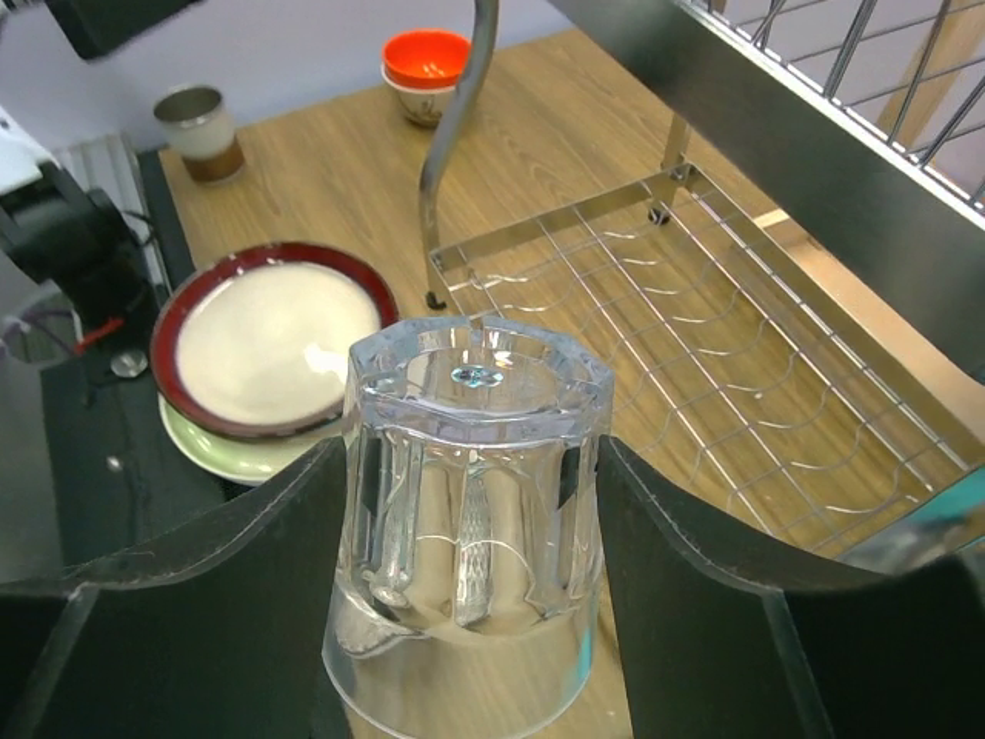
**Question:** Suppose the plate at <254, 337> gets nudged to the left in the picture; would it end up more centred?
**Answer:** no

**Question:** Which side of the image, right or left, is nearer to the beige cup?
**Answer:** left

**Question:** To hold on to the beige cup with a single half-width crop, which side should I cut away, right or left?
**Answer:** right

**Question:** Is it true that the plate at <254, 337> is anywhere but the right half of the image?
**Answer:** yes

